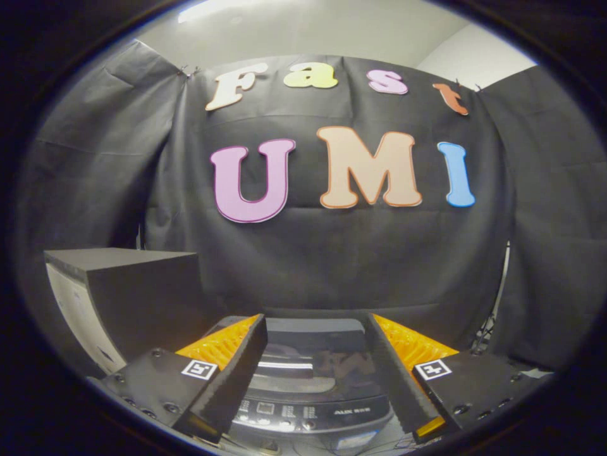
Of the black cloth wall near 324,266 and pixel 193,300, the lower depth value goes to pixel 193,300.
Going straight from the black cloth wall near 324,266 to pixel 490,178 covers 799 mm.
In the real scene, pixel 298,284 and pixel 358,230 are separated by 267 mm, point to point.
